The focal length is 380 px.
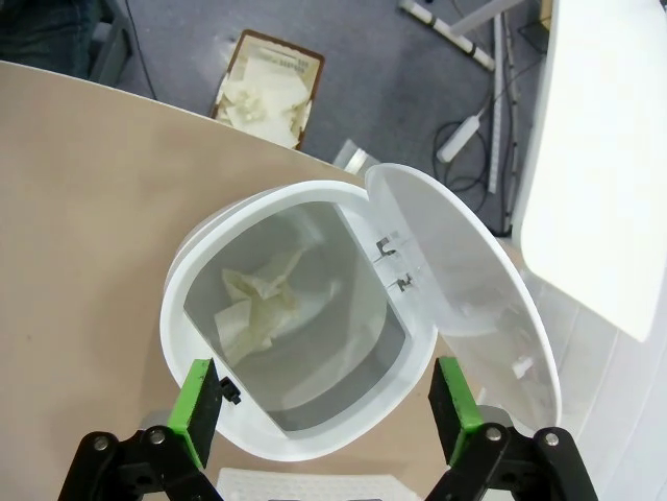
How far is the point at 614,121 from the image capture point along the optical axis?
0.47 meters

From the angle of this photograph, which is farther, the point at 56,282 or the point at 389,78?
the point at 389,78

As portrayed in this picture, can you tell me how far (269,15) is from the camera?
1076 mm

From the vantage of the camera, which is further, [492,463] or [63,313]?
[63,313]

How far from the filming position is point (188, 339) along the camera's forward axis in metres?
0.16

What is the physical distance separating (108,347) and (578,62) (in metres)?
0.68

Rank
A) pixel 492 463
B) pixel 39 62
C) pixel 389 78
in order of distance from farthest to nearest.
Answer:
pixel 389 78 → pixel 39 62 → pixel 492 463

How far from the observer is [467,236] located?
93 mm

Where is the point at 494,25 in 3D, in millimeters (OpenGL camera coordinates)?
(768, 1115, -1444)

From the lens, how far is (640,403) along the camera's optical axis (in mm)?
876

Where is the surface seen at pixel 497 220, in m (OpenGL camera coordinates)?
(0.715, 0.170, -1.537)

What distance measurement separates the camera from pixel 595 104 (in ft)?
1.46

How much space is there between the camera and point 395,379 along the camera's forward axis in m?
0.20

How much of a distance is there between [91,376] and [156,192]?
0.16 meters

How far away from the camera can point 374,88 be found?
4.070ft

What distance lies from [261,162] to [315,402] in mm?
181

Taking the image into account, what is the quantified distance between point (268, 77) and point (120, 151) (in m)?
0.83

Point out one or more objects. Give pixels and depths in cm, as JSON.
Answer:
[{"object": "tan table", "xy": [73, 209], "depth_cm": 23.5}, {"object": "cardboard box", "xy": [266, 88], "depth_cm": 95.7}, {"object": "round white bin", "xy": [179, 314], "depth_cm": 15.3}]
